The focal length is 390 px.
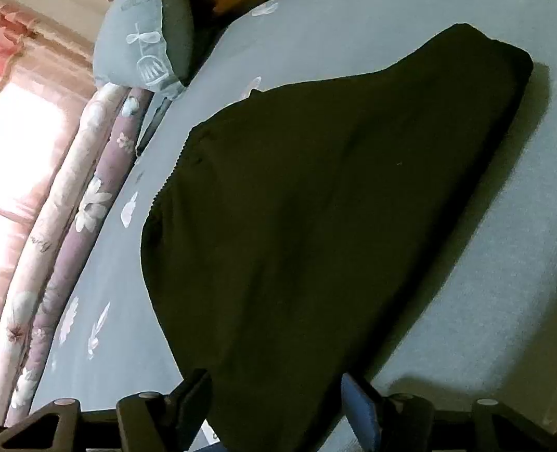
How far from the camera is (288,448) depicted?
0.556ft

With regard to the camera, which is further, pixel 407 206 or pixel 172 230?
pixel 172 230

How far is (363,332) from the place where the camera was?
16.6 centimetres

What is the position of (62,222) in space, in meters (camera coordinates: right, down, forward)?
(-0.645, -0.032, 1.044)

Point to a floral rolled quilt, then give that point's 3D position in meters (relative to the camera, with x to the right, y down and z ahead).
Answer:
[83, 224], at (-0.569, -0.023, 1.042)

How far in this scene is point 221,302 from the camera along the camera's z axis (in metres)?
0.247

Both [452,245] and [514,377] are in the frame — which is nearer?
[514,377]

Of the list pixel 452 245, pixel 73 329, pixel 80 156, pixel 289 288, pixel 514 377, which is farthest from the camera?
pixel 80 156

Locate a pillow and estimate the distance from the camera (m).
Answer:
(145, 37), 0.845 m

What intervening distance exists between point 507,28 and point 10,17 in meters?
2.782

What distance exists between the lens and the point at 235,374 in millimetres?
212

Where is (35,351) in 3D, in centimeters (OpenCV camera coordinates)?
(-82.6, 38.8, 107.5)

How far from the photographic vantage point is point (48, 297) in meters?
1.062

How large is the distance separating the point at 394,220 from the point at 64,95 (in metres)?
2.602

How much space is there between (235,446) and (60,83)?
8.565ft

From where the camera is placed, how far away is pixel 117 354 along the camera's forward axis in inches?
18.39

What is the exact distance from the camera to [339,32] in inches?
14.31

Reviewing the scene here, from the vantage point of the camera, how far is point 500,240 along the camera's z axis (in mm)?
147
